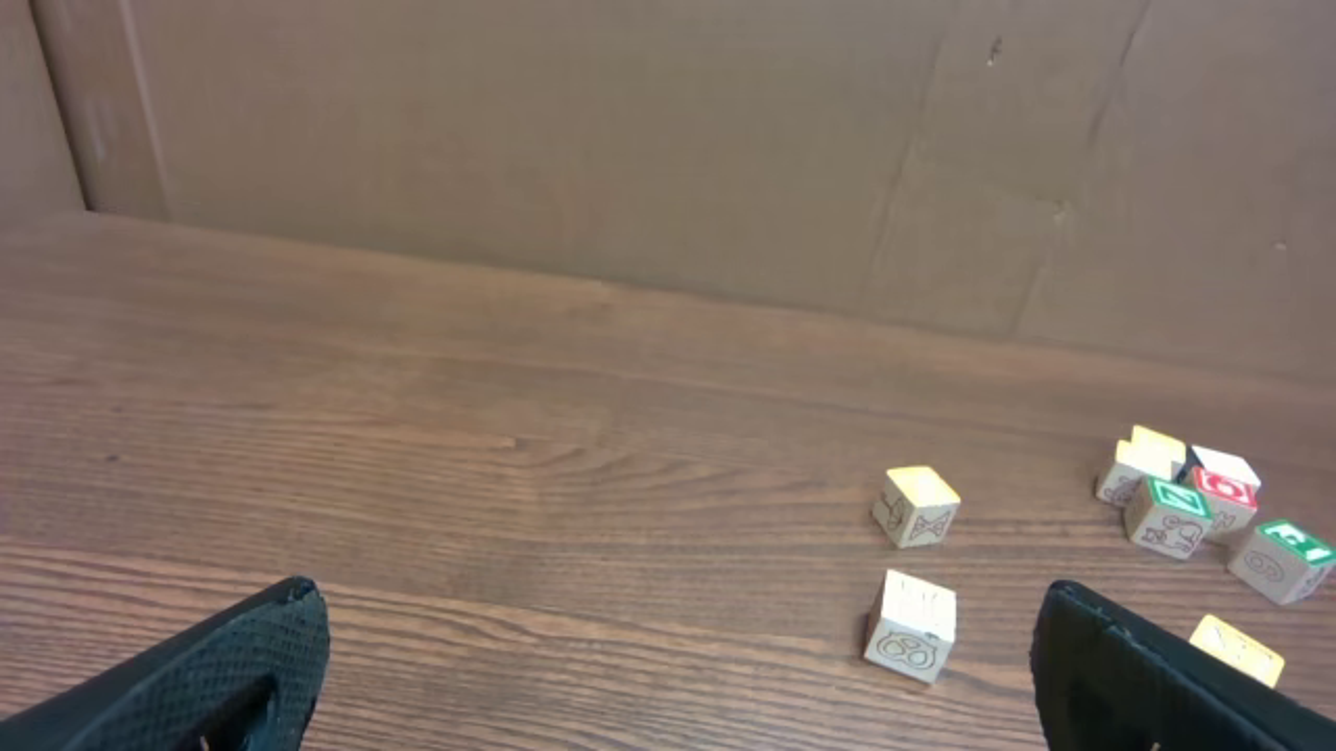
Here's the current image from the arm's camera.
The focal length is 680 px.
The real width of the small yellow-and-cream wooden letter cube seen at <911, 622> is roughly 0.033 meters.
The photo places the small yellow-and-cream wooden letter cube seen at <911, 622> at a depth of 0.280 meters.
